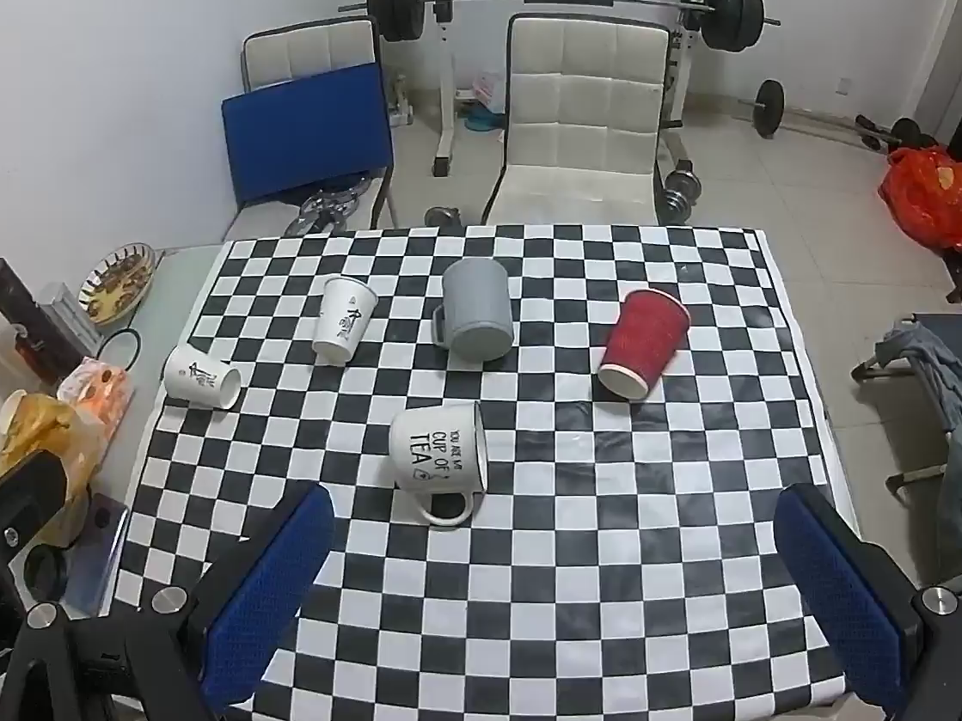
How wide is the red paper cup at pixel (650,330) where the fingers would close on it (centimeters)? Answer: About 7.7 cm across.
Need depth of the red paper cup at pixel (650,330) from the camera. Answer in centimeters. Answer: 61.7 cm or so.
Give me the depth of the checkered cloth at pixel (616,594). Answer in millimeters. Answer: It's about 501 mm away.
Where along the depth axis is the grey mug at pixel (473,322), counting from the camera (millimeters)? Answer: 606 mm from the camera.
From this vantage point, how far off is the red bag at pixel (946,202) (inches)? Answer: Roughly 70.8 in from the viewpoint.
